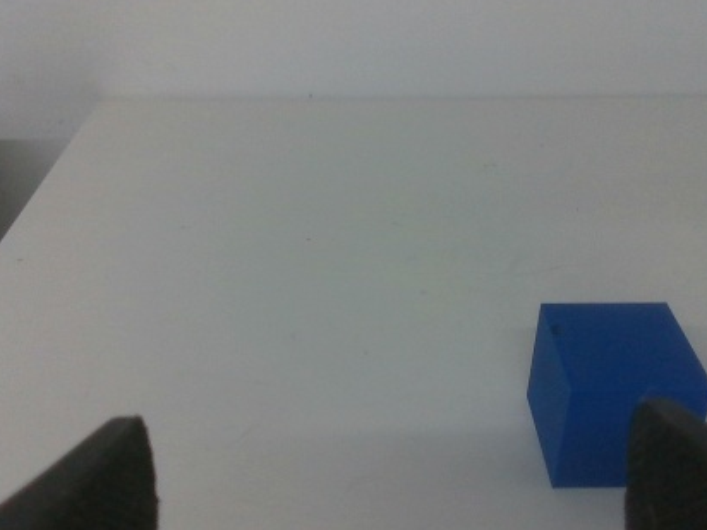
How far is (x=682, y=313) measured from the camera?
0.382 metres

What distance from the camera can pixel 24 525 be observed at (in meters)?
0.086

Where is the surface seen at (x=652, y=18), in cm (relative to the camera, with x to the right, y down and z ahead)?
(22.5, -18.5, 58.1)

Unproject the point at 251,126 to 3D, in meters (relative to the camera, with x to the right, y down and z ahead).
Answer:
(-0.076, -0.104, 0.582)

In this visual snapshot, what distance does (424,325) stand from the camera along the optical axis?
1.237ft

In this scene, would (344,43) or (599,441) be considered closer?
(599,441)

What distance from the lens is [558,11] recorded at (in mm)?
579

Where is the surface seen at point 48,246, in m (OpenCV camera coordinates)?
(-0.172, -0.011, 0.445)

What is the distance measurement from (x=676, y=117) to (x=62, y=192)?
44.0 cm

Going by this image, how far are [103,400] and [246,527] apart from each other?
9.7cm

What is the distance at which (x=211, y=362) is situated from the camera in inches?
14.06

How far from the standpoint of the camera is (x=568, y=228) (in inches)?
17.77

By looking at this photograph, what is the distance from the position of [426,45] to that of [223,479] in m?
0.401

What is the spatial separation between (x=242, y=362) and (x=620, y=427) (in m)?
0.168

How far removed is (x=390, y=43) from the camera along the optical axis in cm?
59.4

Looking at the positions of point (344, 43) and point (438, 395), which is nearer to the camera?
point (438, 395)

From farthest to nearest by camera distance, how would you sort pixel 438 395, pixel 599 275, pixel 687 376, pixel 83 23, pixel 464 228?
pixel 83 23 > pixel 464 228 > pixel 599 275 > pixel 438 395 > pixel 687 376

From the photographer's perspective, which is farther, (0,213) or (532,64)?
(0,213)

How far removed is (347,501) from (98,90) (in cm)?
44.8

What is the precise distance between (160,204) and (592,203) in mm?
266

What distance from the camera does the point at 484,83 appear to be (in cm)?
61.0

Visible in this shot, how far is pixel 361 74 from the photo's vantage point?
60.8 centimetres

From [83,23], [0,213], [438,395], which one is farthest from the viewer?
[0,213]
